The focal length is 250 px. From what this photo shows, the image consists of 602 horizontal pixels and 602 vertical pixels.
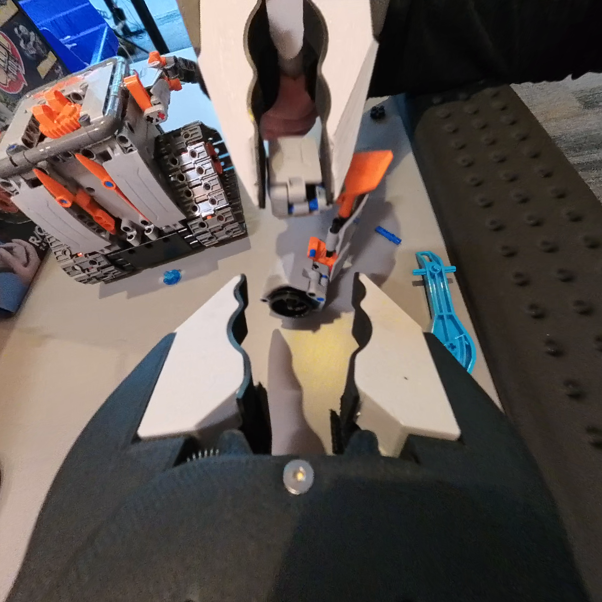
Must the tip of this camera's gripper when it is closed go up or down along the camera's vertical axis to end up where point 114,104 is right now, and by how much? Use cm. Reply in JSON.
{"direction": "up", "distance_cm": 10.1}

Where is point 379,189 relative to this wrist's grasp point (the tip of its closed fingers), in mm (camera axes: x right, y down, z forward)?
(73, -89, 85)

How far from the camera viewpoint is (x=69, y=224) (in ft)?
0.580

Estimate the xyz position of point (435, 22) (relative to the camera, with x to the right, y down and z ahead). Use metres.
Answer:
(0.109, -0.225, 0.204)

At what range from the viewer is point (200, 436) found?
0.062m

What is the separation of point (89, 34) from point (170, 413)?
2.308 ft

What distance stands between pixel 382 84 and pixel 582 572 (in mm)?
352

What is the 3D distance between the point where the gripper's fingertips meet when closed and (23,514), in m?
0.248

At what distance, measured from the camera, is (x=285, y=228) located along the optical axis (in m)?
0.237

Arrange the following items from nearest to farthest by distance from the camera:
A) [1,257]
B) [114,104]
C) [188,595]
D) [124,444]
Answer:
[188,595]
[124,444]
[114,104]
[1,257]

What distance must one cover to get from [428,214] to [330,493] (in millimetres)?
225

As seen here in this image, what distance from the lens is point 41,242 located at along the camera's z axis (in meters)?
0.280

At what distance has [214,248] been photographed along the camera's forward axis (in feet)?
0.797

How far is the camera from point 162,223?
0.194m

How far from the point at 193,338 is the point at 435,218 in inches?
8.34

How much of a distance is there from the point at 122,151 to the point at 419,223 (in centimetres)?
21.8

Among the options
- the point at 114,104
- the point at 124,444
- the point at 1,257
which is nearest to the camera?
the point at 124,444

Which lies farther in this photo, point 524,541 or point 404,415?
point 404,415

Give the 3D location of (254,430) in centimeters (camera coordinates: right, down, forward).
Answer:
(-3.1, 8.6, 16.7)

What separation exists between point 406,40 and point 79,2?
566mm

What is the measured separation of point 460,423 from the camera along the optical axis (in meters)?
0.062

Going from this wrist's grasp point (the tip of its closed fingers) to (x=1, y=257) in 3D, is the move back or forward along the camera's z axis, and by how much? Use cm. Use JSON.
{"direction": "forward", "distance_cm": 9.3}

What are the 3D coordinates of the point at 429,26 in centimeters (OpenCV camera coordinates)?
(10.5, -22.3, 20.6)

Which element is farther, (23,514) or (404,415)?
(23,514)

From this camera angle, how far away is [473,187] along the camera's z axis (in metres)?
0.193

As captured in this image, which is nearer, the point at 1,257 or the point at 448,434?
the point at 448,434

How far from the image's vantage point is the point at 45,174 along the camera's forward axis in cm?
15.5
